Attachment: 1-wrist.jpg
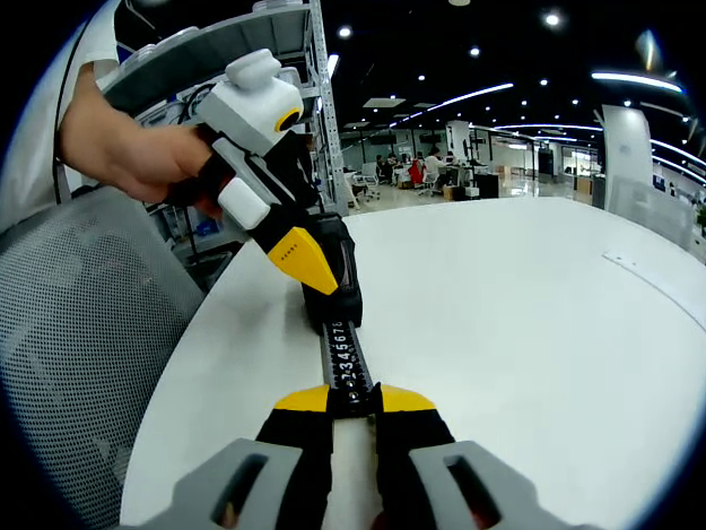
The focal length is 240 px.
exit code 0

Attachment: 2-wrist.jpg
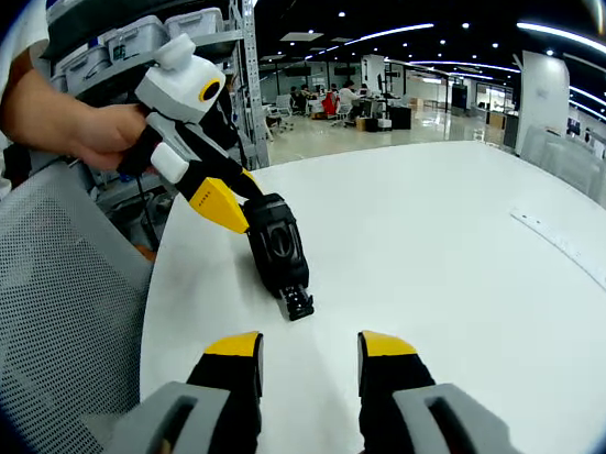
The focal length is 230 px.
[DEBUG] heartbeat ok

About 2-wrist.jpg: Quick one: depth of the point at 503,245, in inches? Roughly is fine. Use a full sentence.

Measured from the camera, the point at 503,245 is 9 inches away.

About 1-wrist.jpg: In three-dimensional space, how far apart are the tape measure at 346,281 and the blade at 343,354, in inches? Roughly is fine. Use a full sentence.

Between the tape measure at 346,281 and the blade at 343,354, the distance is 2 inches.

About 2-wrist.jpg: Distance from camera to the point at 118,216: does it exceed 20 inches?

Yes

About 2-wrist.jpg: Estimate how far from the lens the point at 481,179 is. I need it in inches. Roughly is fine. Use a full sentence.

The point at 481,179 has a depth from the camera of 17 inches.

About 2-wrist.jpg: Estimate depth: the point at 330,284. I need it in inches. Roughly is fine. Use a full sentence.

Looking through the camera, the point at 330,284 is about 9 inches away.

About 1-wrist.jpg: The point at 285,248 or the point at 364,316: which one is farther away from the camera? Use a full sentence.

Of the point at 285,248 and the point at 364,316, the one sitting further away is the point at 364,316.

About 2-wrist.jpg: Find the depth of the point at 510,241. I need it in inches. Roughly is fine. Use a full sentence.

From where the picture was taken, the point at 510,241 is about 9 inches away.

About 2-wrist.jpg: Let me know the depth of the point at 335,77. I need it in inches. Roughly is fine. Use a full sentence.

From where the picture was taken, the point at 335,77 is about 204 inches away.

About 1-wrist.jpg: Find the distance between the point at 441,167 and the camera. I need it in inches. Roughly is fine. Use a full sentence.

Seen from the camera, the point at 441,167 lies at a depth of 166 inches.

